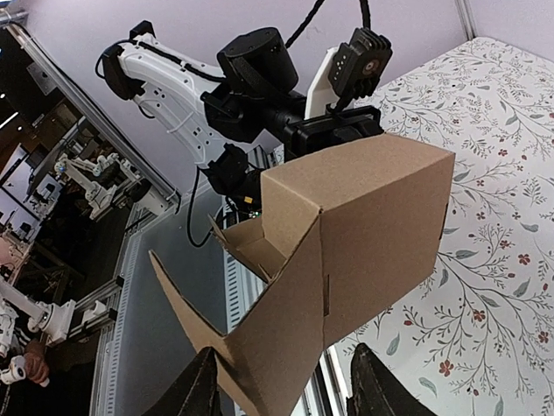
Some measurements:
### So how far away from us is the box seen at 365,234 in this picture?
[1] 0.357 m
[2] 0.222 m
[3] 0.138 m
[3] 0.138 m

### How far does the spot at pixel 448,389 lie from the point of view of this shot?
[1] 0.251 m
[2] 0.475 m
[1] 0.251 m

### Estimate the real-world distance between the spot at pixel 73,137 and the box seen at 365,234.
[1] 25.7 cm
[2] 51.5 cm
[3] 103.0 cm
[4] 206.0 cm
[3] 103.0 cm

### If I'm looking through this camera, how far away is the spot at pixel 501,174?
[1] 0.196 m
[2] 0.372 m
[2] 0.372 m

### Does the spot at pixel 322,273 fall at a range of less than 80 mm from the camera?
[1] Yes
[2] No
[2] No

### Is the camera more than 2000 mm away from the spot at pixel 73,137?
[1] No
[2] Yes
[1] No

